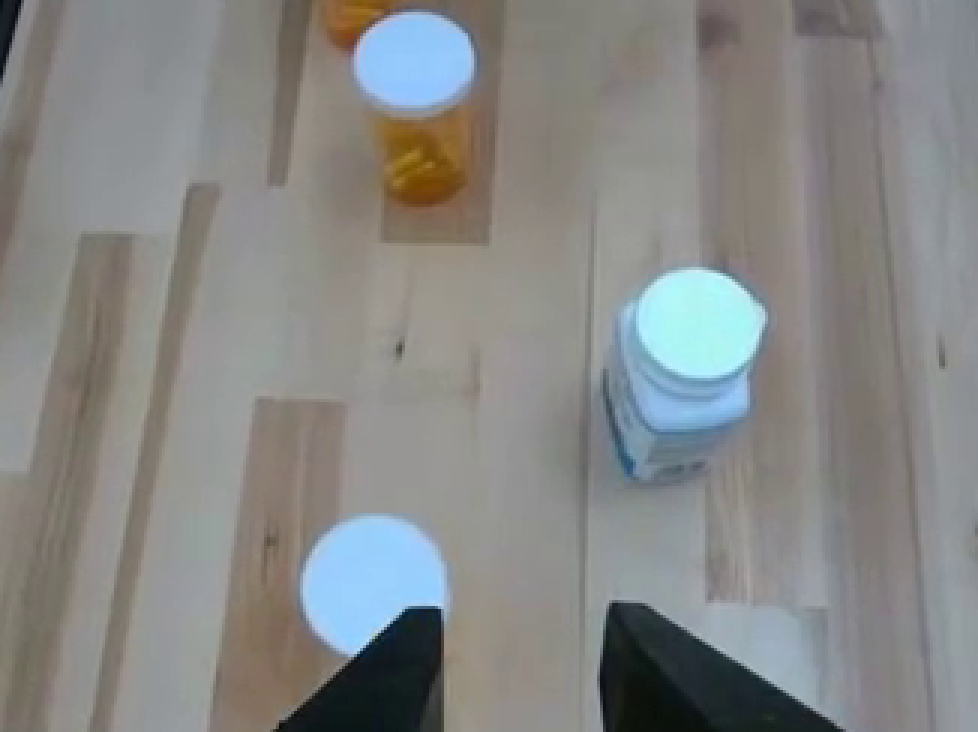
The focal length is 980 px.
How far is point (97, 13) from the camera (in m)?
0.47
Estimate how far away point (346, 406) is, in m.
0.39
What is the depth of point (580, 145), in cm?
42.7
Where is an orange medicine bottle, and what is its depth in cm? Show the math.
Location: (415, 67)
Edge pixels: (415, 13), (415, 202)
Size in the image = 202 - 13 = 189 px
Actual size: about 7.4 cm
Distance from the camera = focal length * actual size / size in the image = 980 * 7.4 / 189 = 38.4 cm
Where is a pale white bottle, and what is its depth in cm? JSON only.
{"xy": [691, 331], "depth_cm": 30.2}
